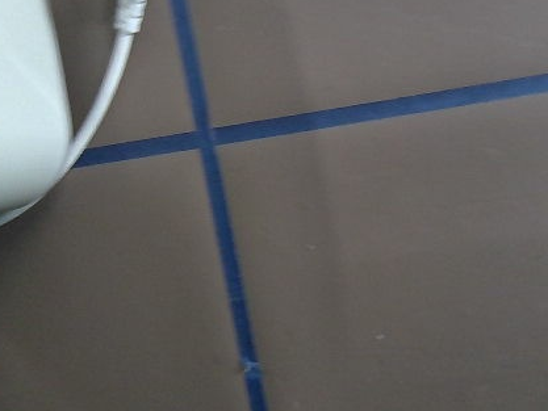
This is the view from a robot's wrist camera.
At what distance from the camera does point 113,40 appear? 34.3 centimeters
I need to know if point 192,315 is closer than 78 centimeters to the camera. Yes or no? yes
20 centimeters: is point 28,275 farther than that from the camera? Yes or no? yes
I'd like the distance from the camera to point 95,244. 36.3 centimeters
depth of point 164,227 35.5 centimeters
